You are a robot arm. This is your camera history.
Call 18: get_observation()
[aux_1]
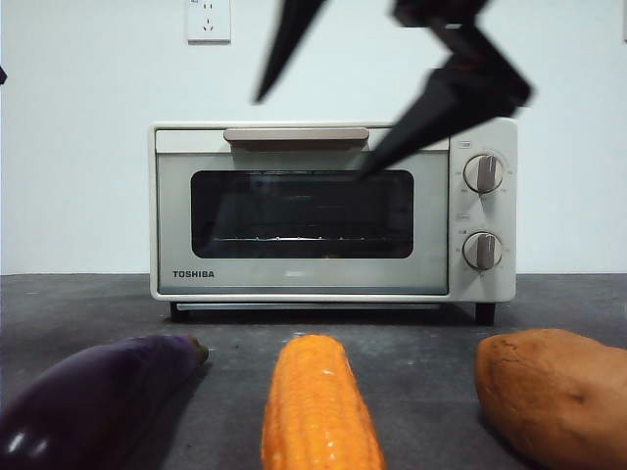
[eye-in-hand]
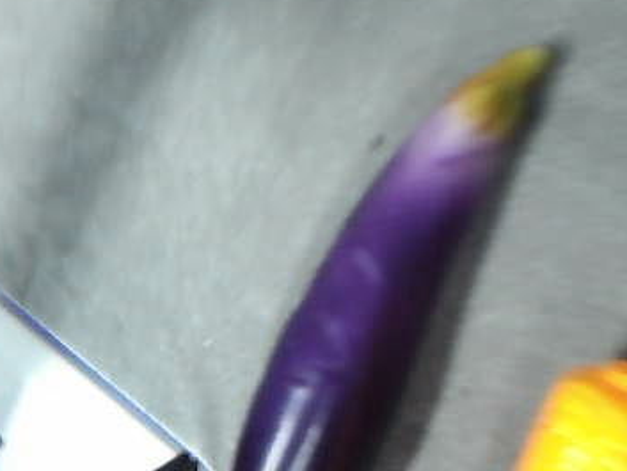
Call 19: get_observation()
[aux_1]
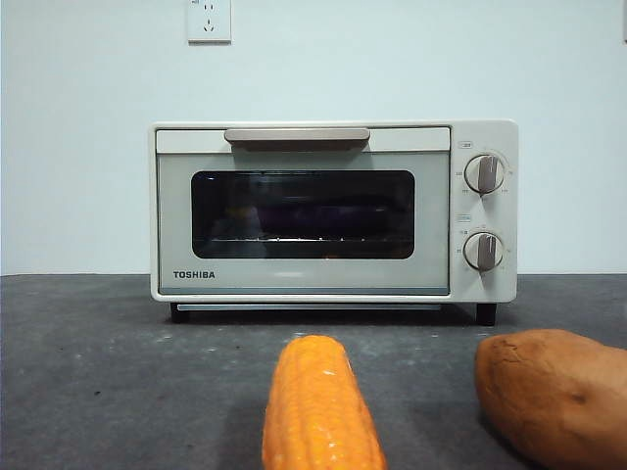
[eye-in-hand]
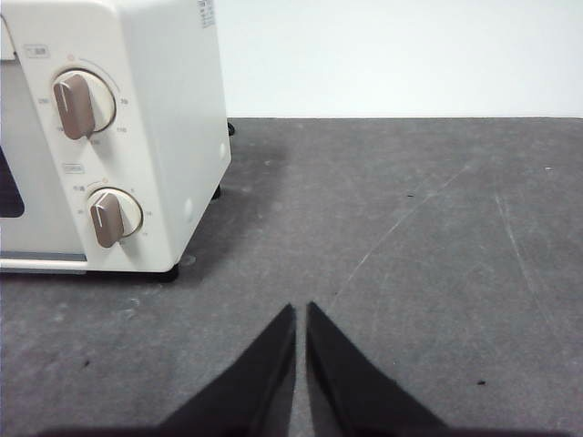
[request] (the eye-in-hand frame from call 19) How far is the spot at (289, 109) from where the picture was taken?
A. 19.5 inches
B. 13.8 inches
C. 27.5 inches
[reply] C.
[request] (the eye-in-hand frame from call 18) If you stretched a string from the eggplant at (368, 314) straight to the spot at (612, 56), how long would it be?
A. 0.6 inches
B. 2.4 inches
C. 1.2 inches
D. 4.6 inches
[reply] D.
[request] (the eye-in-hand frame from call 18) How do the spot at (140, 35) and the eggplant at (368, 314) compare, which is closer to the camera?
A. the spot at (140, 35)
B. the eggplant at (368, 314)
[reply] B.
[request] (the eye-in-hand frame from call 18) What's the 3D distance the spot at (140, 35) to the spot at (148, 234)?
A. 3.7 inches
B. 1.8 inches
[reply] A.
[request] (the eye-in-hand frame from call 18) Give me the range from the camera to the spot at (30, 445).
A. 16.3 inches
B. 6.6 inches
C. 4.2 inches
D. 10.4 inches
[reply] A.
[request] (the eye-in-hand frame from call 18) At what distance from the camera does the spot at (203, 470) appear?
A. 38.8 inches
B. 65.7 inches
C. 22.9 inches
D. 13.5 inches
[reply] D.
